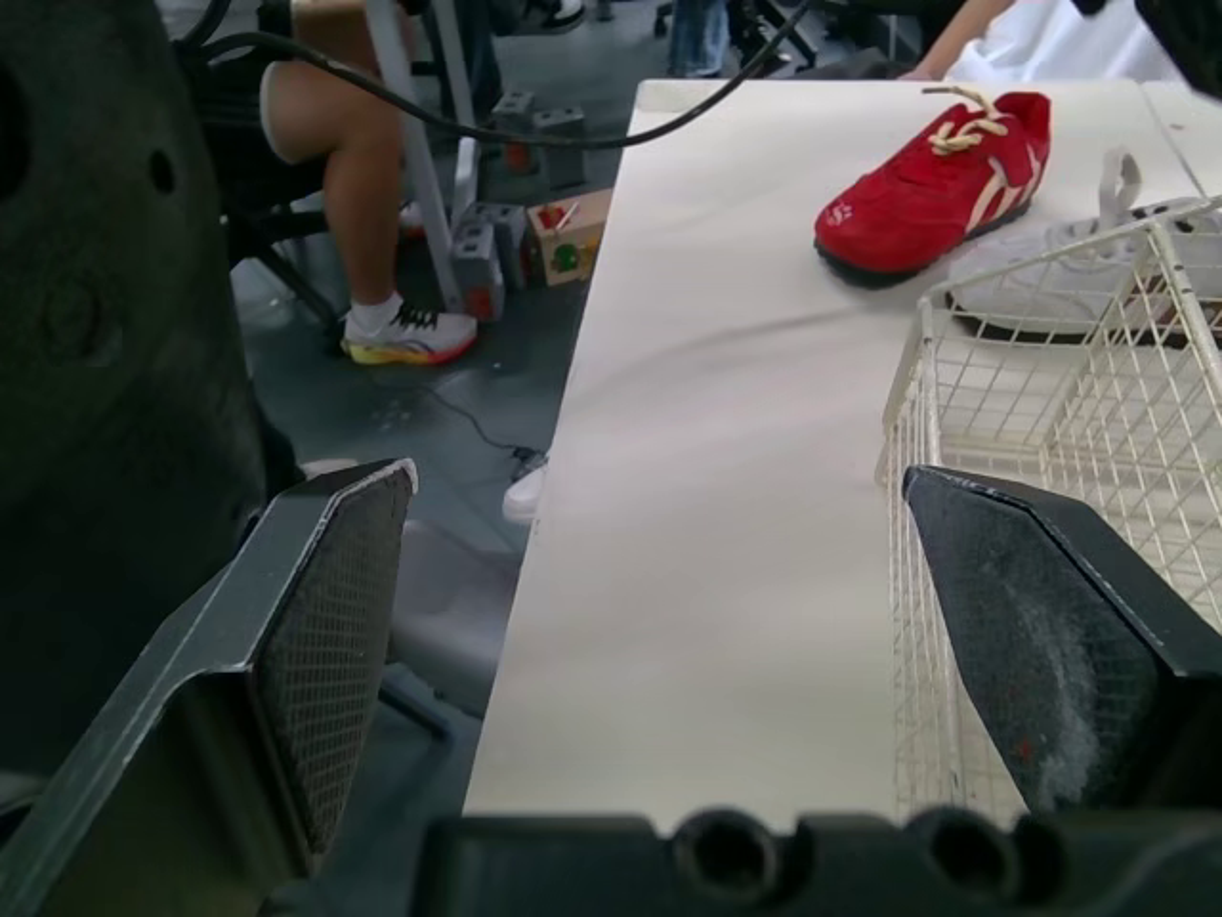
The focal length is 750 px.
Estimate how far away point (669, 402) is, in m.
0.377
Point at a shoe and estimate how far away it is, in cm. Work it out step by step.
Location: (965, 176)
Edge pixels: (862, 284), (1023, 92)
Size in pixels = sqrt((1023 - 862)^2 + (284 - 92)^2) = 251 px
True size: about 15.0 cm
Distance = focal length * true size / size in pixels = 750 * 15.0 / 251 = 44.8 cm
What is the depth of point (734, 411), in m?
0.368
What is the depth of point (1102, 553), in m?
0.070
